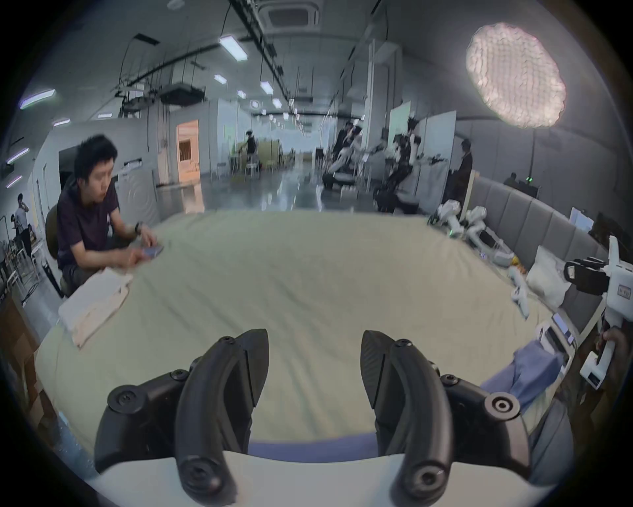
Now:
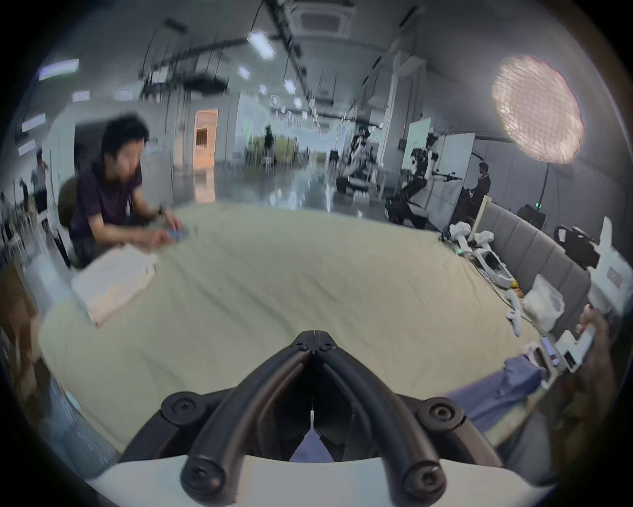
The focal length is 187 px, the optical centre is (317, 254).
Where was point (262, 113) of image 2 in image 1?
[242, 118]
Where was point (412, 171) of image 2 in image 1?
[397, 158]
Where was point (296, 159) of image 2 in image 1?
[281, 161]
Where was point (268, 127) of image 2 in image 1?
[249, 131]
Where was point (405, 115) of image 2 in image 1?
[385, 103]
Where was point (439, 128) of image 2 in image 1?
[421, 113]
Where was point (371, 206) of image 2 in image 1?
[358, 199]
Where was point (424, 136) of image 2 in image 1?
[405, 120]
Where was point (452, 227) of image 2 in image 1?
[441, 207]
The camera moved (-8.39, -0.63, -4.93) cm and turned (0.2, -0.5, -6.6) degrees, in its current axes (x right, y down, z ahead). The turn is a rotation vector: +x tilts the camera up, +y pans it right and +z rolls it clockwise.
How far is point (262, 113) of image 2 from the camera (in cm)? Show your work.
Match in image 1: (242, 118)
Lens distortion: too large to triangulate
Depth ≈ 538.4 cm
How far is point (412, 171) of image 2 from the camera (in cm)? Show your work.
Match in image 1: (397, 158)
Lens distortion: too large to triangulate
Depth ≈ 258.0 cm
